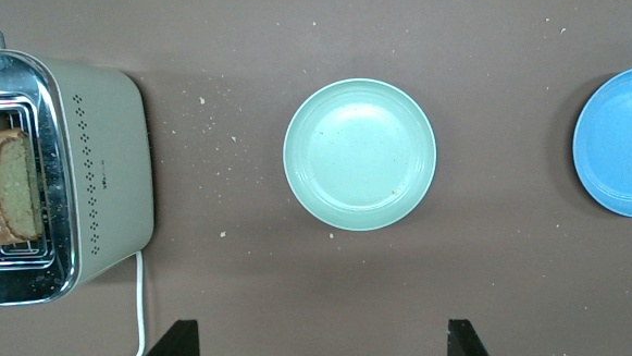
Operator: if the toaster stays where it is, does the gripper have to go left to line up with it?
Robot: yes
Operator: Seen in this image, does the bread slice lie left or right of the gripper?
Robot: left
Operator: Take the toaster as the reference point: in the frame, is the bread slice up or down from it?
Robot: down
